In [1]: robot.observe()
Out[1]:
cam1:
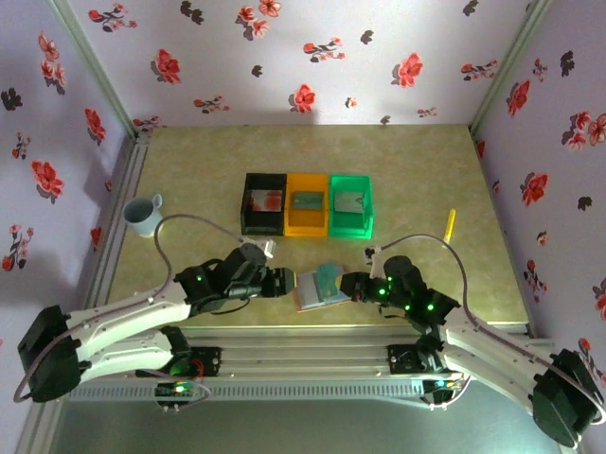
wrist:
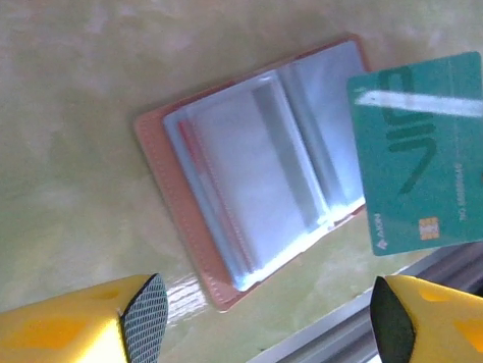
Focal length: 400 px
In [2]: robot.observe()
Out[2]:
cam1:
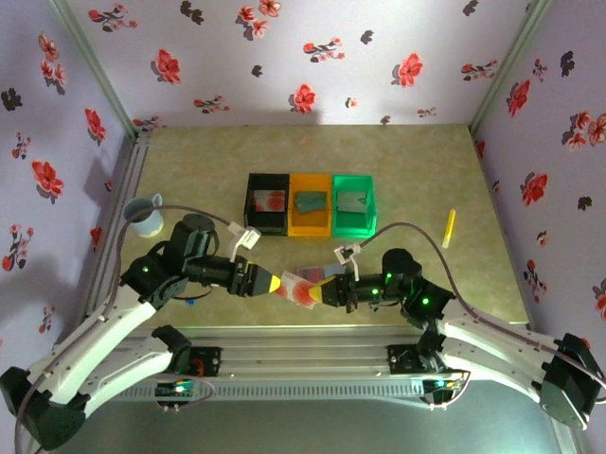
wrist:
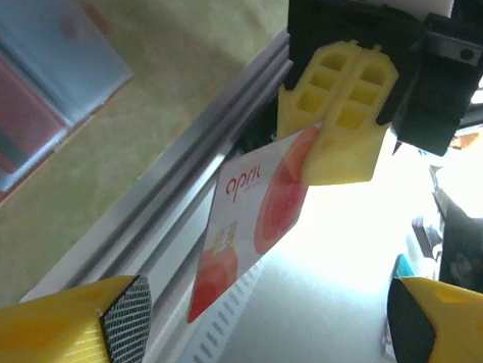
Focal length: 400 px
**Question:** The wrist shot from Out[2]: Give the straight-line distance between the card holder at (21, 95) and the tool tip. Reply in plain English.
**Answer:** Around 24.8 centimeters, I'd say.

